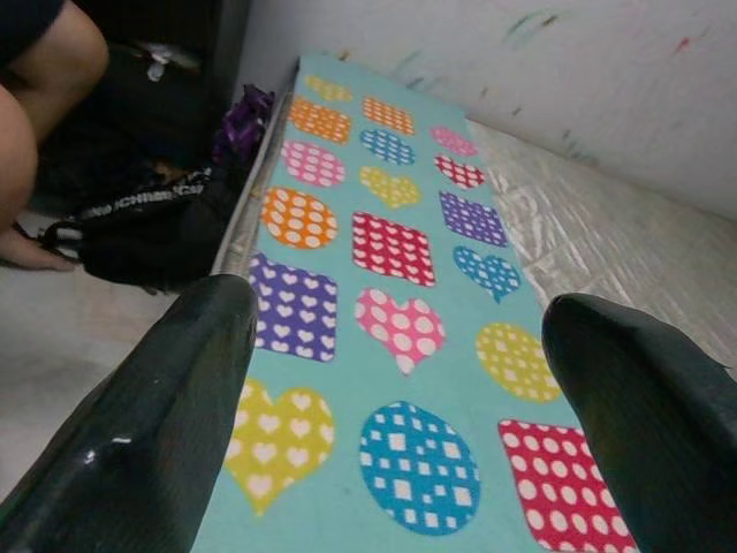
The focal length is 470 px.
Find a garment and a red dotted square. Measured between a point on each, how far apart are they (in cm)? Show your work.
Garment: at (27, 20), depth ≈ 63.3 cm
Red dotted square: at (389, 248), depth ≈ 72.7 cm
Offset in the image plane ≈ 57.9 cm
Depth offset = 72.7 - 63.3 = 9.4 cm
Straight-line distance = sqrt(offset in the image plane^2 + depth offset^2) = sqrt(57.9^2 + 9.4^2) = 58.7 cm
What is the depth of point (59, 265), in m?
0.92
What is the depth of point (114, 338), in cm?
87.4
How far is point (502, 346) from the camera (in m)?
0.66
